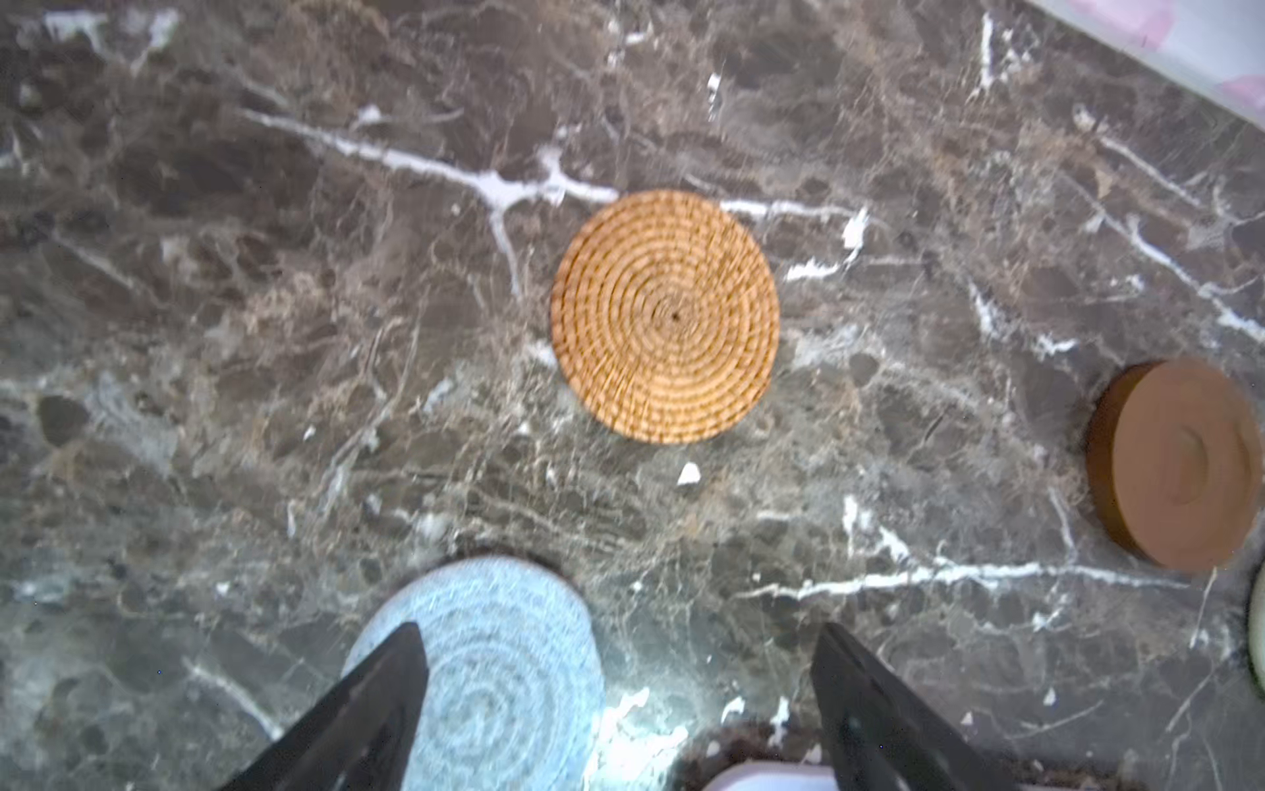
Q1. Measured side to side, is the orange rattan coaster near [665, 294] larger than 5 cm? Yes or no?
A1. yes

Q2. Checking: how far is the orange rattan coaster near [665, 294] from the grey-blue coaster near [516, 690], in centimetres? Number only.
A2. 16.7

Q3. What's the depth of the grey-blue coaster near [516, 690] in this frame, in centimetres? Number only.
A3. 18.0

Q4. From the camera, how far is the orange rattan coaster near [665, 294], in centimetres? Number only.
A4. 19.8

